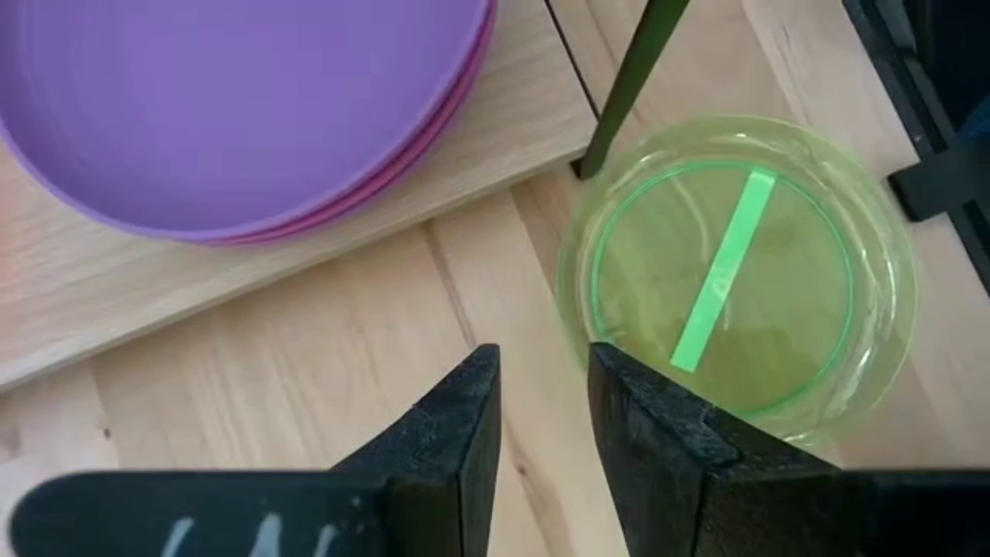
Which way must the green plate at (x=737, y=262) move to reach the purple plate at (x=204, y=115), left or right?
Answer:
Left
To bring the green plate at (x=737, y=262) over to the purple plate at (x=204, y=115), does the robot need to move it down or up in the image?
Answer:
Up
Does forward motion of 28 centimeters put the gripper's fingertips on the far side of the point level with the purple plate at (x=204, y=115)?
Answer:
Yep
